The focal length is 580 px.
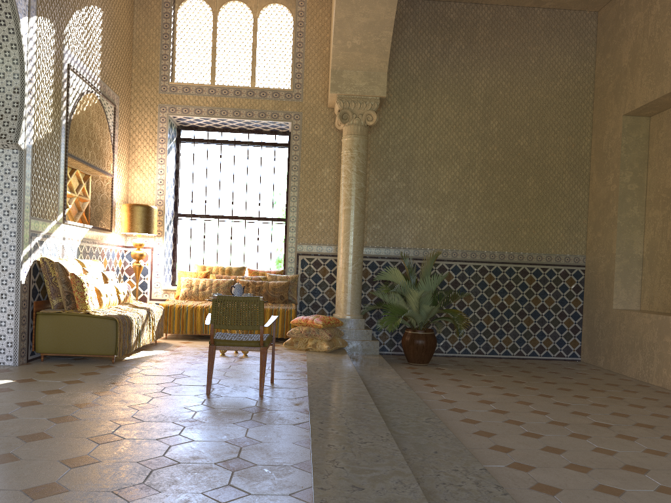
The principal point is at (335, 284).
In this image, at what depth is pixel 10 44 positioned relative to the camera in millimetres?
8109

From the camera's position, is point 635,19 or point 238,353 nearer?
point 238,353

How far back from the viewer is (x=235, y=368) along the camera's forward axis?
8.92m

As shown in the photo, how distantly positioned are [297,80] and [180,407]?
9.38 metres

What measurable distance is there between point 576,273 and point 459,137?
4.32 metres

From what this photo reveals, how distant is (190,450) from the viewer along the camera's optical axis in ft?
15.9

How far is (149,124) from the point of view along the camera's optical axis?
1326 cm

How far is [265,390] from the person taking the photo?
7.38 m

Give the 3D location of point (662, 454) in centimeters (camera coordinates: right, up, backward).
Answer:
(371, -193, -658)

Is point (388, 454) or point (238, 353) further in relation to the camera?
point (238, 353)

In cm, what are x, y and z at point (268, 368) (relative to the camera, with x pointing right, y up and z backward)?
(-105, -132, -903)

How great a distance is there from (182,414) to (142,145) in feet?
29.5

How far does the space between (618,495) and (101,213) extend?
1051 centimetres

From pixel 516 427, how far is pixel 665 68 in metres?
8.02

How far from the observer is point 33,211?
8.71m

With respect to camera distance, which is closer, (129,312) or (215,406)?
(215,406)

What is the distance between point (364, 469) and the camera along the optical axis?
457 cm

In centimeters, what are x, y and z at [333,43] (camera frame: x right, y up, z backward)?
(-3, 497, -1200)

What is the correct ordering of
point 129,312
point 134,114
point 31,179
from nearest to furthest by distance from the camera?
point 31,179, point 129,312, point 134,114

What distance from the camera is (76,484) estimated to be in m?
4.03

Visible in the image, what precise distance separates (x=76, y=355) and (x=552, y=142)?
11290 mm

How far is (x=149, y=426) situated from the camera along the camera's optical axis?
555cm

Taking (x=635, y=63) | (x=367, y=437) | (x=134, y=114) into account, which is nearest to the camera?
(x=367, y=437)
